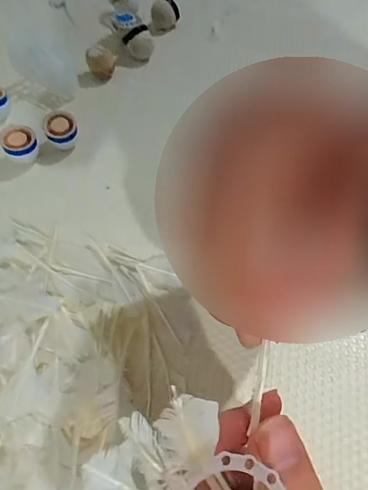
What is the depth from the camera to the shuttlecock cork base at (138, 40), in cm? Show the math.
Edges: (129, 30), (149, 59)
Actual size across the view ~ 3.4 cm
Size in pixels = sqrt((149 - 129)**2 + (59 - 30)**2) = 35 px
Focal length ~ 400 px
Distance = focal length * actual size / size in pixels = 400 * 3.4 / 35 = 38.9 cm
